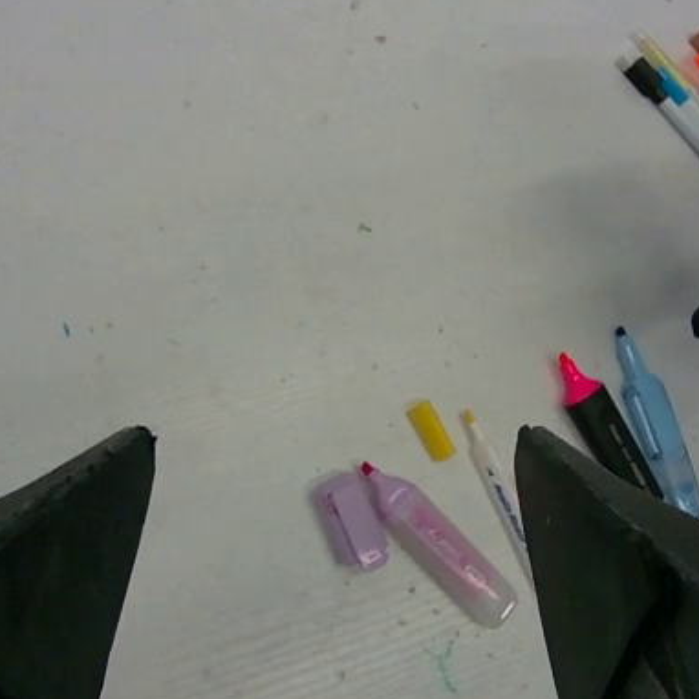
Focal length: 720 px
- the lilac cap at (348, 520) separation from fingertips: 19.1 centimetres.
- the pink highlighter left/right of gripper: Right.
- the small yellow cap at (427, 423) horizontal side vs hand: Right.
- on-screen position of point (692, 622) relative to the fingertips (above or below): Below.
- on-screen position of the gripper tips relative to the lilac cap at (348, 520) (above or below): Above.
